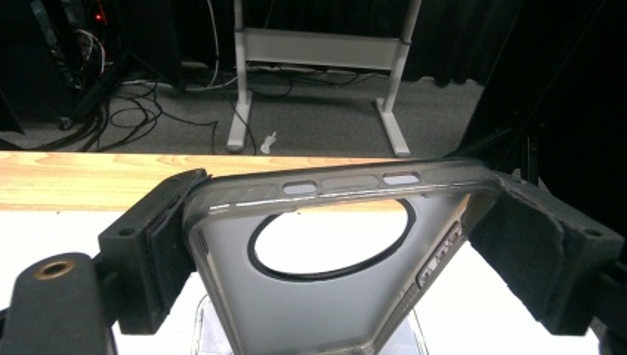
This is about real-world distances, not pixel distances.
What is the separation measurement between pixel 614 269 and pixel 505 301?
0.209 m

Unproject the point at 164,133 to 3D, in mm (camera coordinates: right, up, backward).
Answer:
(-691, 203, -1499)

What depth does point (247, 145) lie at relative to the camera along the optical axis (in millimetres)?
1485

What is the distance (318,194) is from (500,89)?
1.250 m

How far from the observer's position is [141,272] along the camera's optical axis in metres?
0.066

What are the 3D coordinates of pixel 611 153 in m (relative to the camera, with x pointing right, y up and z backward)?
(0.881, 0.071, -0.941)

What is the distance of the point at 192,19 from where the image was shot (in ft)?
5.422

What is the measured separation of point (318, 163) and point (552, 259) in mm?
304

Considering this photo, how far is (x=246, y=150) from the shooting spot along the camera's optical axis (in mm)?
1461

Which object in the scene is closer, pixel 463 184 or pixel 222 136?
pixel 463 184

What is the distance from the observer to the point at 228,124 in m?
1.594

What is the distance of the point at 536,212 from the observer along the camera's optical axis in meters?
0.074

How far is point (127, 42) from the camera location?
1.663 m

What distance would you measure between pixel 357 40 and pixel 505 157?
0.828m

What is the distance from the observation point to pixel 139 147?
4.650ft

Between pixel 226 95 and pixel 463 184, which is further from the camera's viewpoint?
pixel 226 95

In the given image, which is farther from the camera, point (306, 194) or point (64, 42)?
point (64, 42)

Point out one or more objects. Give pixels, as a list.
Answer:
- clear phone case (326, 272)
